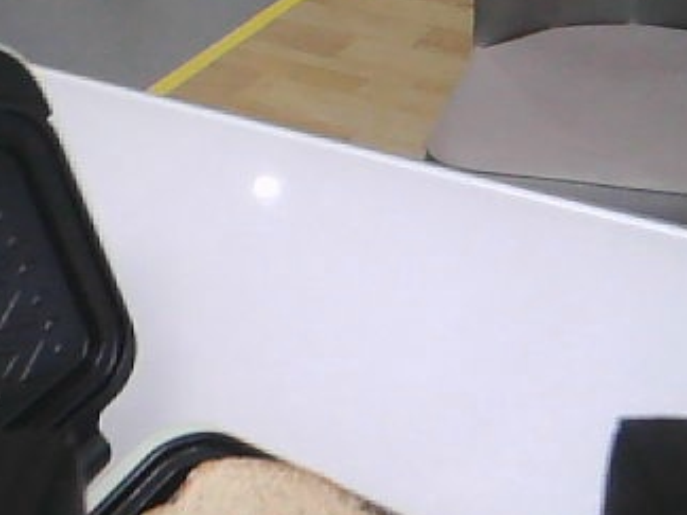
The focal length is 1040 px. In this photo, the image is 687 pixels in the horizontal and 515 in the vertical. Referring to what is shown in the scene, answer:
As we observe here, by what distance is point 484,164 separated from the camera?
123.9cm

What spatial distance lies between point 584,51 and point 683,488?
4.601ft

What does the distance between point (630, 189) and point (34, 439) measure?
1.118 metres

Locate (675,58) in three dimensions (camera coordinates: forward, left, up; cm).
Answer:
(139.6, -44.1, 26.6)

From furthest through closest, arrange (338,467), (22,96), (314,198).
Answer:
(314,198)
(338,467)
(22,96)

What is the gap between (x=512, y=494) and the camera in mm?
483

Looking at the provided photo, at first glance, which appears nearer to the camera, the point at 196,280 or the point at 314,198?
the point at 196,280

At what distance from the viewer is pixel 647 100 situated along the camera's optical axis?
1.321 m

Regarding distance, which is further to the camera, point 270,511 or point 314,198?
point 314,198

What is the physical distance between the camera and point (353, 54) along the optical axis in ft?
8.409

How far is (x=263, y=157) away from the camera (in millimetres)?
724

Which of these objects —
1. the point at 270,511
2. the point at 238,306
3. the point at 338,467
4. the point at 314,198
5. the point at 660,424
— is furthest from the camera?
the point at 314,198

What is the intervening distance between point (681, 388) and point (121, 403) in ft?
0.936

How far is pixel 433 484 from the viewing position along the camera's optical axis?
1.606 ft

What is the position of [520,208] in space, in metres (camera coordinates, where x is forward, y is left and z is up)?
(0.657, -0.111, 0.031)

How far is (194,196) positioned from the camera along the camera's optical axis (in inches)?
27.30

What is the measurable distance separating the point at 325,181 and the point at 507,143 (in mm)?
621

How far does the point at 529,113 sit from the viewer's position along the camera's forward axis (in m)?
1.319

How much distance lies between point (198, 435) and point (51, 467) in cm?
32.9

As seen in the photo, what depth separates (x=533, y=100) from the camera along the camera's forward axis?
1345 millimetres

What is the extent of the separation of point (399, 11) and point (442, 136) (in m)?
1.502

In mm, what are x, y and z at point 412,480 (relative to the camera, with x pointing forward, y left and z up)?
(493, -32, -104)

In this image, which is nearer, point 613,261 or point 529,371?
point 529,371
